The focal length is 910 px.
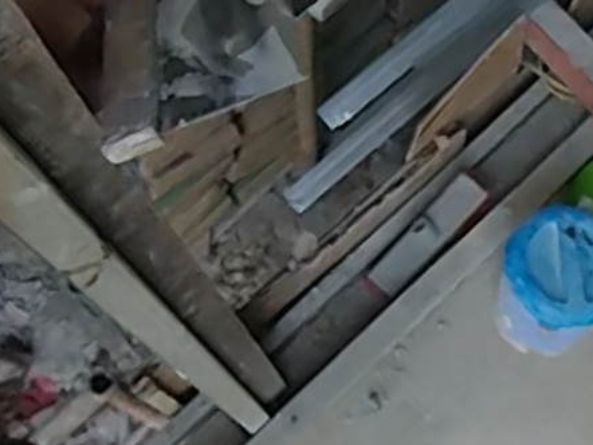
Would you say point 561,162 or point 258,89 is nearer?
point 258,89

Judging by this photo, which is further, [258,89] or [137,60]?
[137,60]

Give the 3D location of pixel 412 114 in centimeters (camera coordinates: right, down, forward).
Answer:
(17.8, -16.5, 137.1)

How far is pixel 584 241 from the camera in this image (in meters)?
1.143

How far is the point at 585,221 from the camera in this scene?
116.4 centimetres

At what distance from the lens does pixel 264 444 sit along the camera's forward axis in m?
1.298

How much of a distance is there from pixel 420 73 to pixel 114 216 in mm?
896

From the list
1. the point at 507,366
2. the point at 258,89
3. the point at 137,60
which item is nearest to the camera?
the point at 258,89

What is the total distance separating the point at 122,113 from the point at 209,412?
36.58 inches

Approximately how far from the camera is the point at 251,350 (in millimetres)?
1092

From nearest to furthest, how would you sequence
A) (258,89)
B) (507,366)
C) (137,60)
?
(258,89) < (137,60) < (507,366)

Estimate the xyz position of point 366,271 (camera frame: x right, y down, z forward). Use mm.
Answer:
(111, 75, 1416)

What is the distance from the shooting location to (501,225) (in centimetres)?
137.0

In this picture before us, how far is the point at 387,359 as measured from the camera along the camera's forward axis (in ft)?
4.479

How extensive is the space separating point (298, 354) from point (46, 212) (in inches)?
36.98

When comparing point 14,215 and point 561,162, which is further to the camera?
point 561,162

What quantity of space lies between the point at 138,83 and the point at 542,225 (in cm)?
77.4

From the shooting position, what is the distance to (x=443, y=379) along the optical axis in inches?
53.61

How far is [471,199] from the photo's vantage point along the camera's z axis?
4.560ft

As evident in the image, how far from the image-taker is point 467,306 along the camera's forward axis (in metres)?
1.357

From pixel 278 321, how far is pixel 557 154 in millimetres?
503

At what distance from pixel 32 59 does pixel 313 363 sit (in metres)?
1.045

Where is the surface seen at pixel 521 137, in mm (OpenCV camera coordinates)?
(367, -139, 1458)
